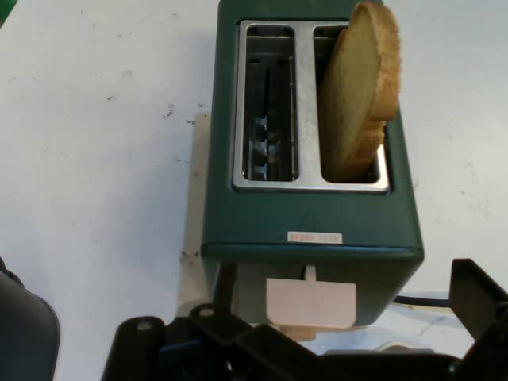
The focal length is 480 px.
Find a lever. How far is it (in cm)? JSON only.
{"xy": [309, 303], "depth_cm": 26.6}
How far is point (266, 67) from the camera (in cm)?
39.2
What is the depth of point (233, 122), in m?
0.315
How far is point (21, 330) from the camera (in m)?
0.340
